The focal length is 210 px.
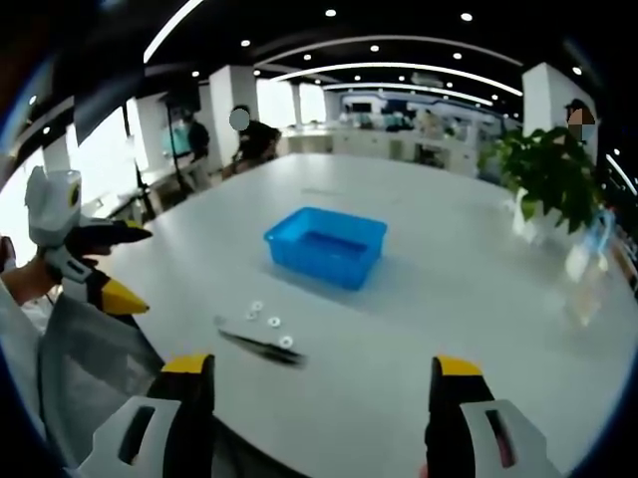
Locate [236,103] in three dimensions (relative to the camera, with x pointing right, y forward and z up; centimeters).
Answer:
(-146.6, 274.3, 263.3)

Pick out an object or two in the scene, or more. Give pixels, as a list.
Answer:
- potted plant (544, 175)
- blue plastic container (327, 246)

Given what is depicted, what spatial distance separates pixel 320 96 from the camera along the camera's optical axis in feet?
14.356

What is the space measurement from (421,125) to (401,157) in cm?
204.9

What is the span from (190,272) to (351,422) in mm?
355

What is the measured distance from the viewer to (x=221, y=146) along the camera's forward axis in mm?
3211

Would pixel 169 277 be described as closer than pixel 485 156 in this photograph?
Yes

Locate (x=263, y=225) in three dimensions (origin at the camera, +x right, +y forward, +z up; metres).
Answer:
(-0.130, 0.462, 0.067)

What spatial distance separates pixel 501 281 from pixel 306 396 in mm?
363

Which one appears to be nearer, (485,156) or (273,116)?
(485,156)

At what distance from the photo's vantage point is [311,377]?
195 millimetres

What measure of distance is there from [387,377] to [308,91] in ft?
19.329

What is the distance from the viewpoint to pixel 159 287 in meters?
0.311

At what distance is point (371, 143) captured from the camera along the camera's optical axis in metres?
2.248

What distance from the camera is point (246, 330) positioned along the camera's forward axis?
9.66 inches

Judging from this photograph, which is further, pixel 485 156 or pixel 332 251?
pixel 485 156

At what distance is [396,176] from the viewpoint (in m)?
0.727

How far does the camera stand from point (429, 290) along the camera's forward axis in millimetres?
281
